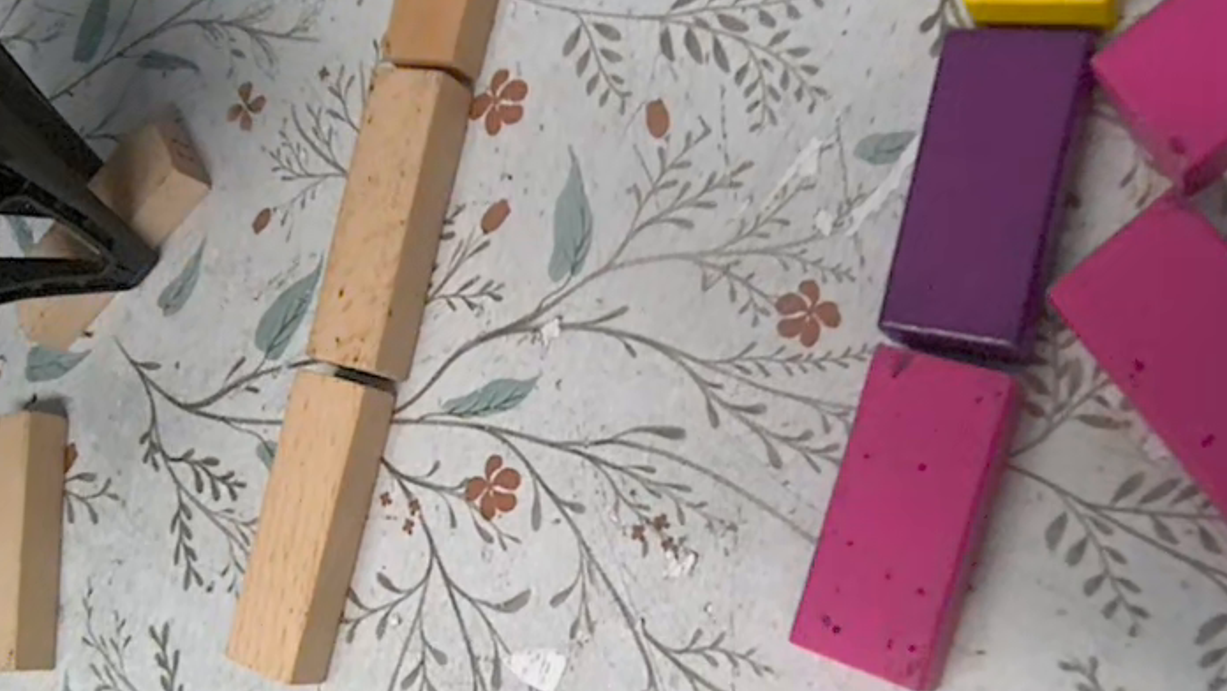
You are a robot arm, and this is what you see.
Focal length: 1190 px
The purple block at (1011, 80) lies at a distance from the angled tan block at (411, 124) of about 5.9 inches.
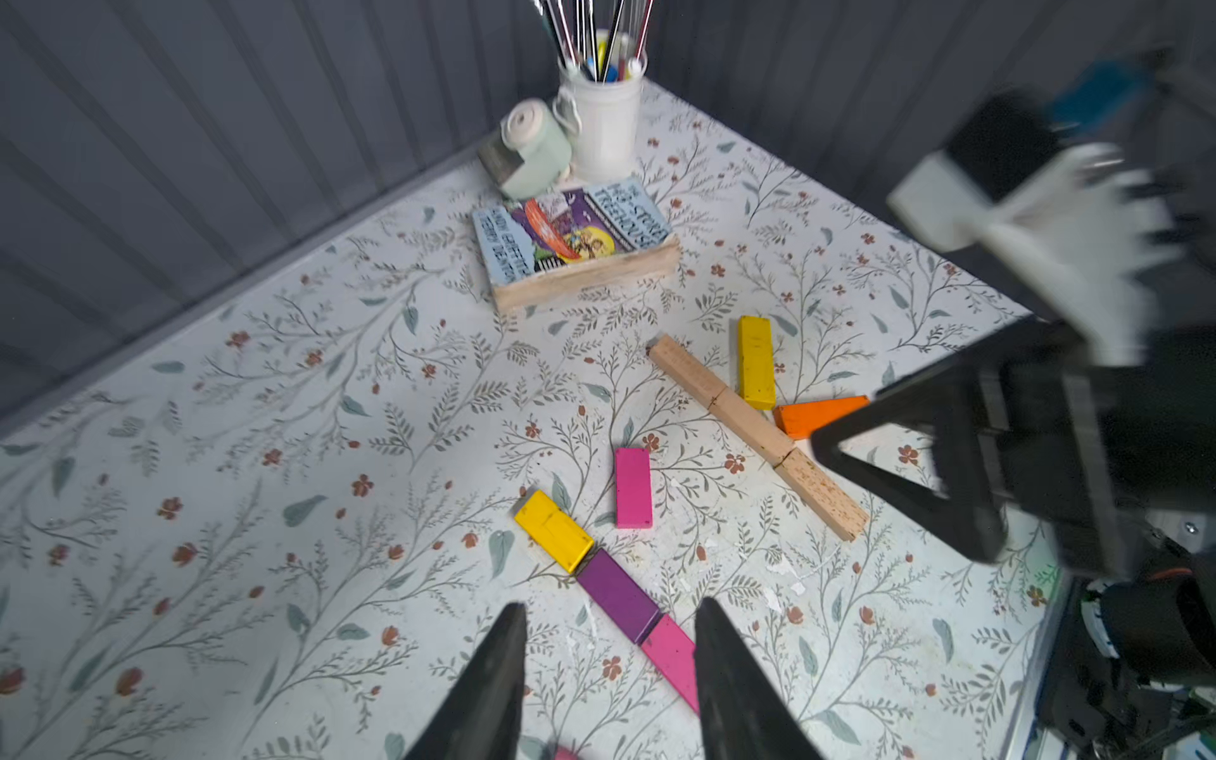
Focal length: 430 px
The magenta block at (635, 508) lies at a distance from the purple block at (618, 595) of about 2.4 inches.
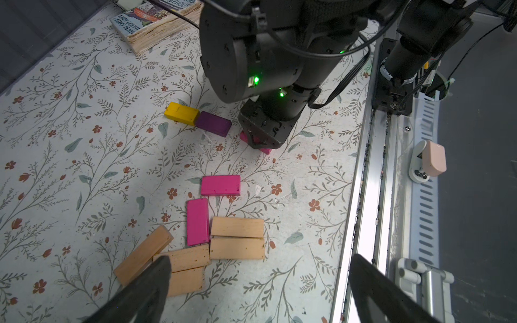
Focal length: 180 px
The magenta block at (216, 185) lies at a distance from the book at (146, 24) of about 15.8 inches.
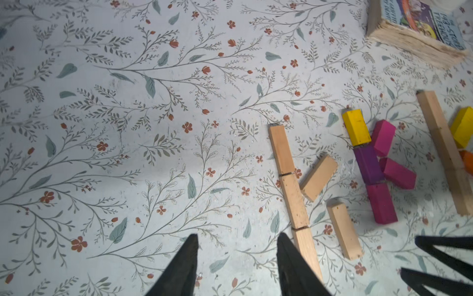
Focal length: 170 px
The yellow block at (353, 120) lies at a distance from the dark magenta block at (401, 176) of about 4.7 inches.
